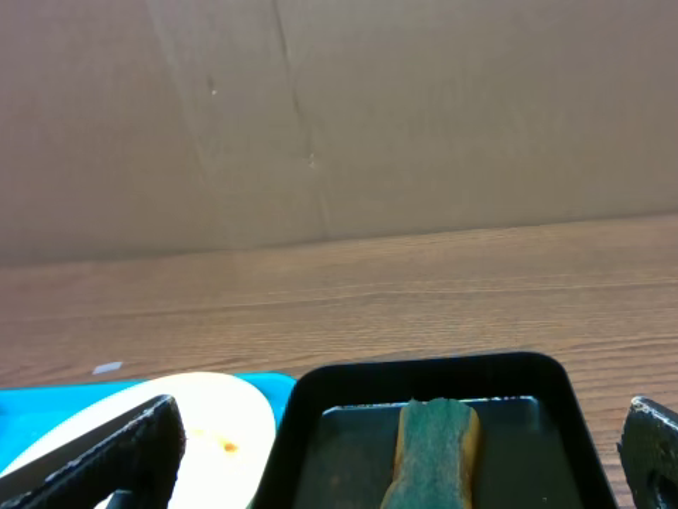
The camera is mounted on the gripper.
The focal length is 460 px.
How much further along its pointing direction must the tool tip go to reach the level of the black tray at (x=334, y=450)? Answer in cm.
15.9 centimetres.
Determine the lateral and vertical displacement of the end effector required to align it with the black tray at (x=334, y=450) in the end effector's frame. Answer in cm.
4.7 centimetres left and 18.4 centimetres down.
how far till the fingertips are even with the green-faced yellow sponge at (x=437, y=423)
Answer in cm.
14.7 centimetres.
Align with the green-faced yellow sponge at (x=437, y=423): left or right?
Right.
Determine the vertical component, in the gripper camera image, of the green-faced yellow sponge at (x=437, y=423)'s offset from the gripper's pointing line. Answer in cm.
14.7 centimetres down.
